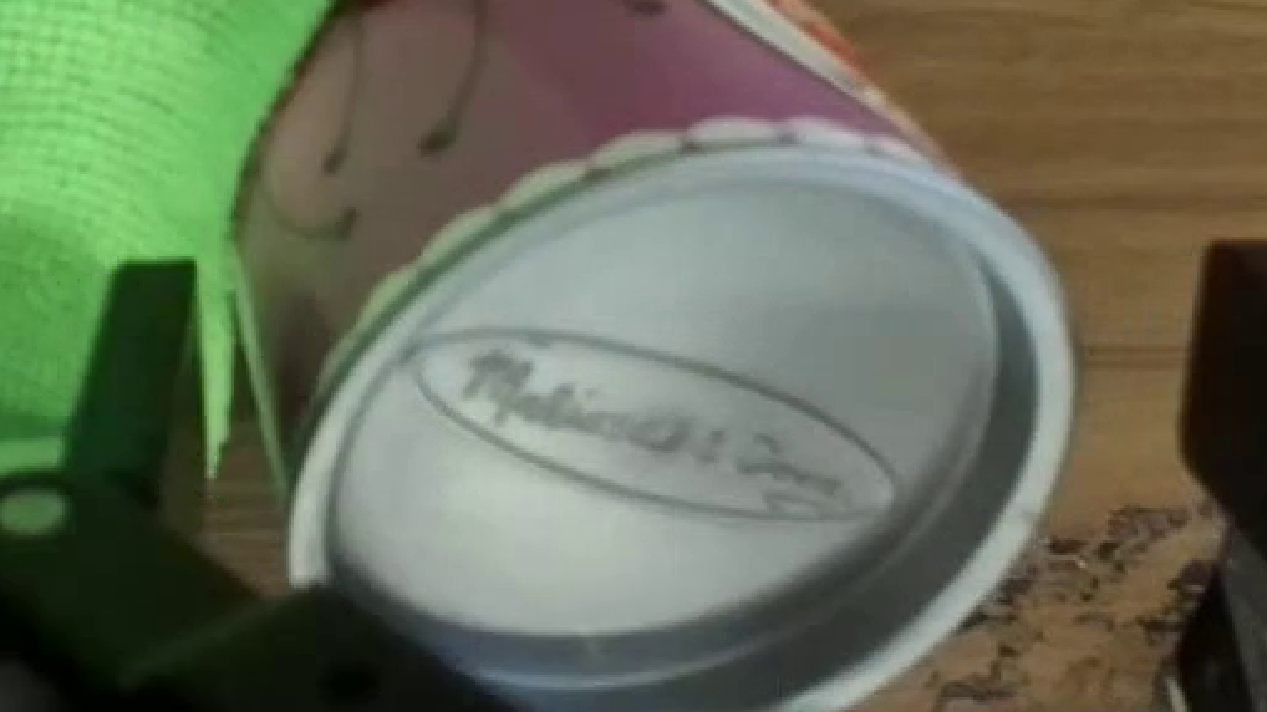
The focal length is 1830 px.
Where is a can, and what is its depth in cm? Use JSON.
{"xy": [665, 337], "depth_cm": 16.0}
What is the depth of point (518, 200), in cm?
14.4
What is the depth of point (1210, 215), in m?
0.22
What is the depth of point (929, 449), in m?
0.17
